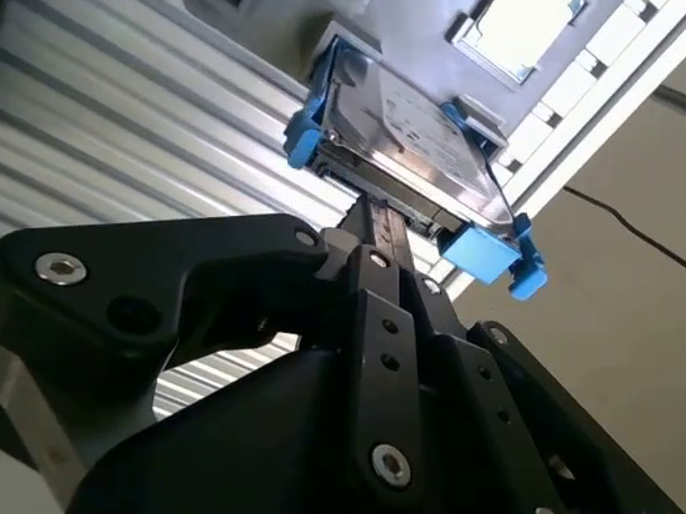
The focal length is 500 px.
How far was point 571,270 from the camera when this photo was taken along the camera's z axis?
1395mm

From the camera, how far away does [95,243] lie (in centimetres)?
8.0

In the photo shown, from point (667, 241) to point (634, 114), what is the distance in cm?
41.8

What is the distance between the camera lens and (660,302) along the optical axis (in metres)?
1.470

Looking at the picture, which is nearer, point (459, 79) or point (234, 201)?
point (459, 79)

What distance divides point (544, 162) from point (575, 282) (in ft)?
3.991

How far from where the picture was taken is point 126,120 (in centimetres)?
33.0

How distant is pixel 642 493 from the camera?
8.5 centimetres

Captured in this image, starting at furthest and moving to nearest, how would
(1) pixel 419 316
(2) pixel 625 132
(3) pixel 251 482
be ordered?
(2) pixel 625 132 → (1) pixel 419 316 → (3) pixel 251 482

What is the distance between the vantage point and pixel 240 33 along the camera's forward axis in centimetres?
29.6

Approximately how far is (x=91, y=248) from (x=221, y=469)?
0.133 feet

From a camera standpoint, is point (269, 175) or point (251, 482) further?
point (269, 175)

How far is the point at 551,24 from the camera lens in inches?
10.72

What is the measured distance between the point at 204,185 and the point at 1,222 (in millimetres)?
160

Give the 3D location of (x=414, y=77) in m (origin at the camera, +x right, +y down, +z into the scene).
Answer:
(0.044, -0.111, 0.303)

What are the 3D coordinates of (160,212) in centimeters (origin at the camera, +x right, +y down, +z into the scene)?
(-13.4, -3.3, 36.7)

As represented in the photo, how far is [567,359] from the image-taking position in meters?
1.611

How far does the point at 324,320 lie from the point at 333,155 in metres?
0.080

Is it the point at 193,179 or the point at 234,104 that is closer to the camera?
the point at 234,104

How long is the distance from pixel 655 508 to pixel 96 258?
0.332ft

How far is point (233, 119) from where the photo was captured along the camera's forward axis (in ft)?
1.078

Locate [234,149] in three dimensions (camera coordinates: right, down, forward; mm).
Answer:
(-74, -74, 340)

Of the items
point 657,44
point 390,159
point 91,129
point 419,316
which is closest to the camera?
point 419,316
